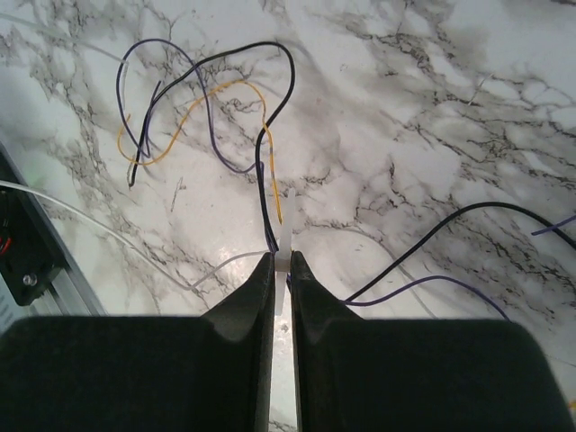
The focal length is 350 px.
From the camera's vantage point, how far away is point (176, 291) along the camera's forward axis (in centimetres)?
27.9

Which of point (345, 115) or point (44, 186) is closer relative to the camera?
point (345, 115)

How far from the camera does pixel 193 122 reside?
11.15 inches

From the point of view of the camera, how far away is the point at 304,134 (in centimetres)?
24.7

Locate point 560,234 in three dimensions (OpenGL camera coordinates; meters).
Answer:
(0.147, -0.009, -0.190)

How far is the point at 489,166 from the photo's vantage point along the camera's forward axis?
8.04 inches

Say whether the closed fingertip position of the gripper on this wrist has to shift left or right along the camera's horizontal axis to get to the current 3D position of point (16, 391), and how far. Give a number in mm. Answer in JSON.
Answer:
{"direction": "left", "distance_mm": 17}

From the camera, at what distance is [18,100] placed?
0.369 metres

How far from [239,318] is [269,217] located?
0.175 metres

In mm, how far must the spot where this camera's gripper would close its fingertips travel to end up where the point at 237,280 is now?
119

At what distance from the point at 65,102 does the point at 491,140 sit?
1.215 ft

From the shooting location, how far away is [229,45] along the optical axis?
10.85 inches

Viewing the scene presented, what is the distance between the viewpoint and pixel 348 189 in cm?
23.4

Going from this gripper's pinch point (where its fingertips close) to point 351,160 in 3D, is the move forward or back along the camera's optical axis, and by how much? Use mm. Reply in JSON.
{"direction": "forward", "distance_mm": 85}

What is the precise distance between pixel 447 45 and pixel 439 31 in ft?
0.035

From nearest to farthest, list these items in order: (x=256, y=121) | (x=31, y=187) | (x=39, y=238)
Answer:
(x=256, y=121) → (x=39, y=238) → (x=31, y=187)

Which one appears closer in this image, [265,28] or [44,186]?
[265,28]

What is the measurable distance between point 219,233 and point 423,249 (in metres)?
0.145

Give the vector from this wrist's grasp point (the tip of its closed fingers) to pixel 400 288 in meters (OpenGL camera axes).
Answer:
(0.074, -0.026, -0.069)

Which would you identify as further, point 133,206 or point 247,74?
point 133,206

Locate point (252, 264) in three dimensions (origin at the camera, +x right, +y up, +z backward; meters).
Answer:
(-0.027, -0.033, -0.256)

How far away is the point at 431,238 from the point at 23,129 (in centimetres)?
40.5

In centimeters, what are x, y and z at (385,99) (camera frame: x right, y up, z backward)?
(6.2, 7.7, -22.9)

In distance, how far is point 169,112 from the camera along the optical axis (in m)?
0.293

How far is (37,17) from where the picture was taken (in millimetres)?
366

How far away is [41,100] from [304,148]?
0.960 ft

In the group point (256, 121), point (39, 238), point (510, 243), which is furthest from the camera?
point (39, 238)
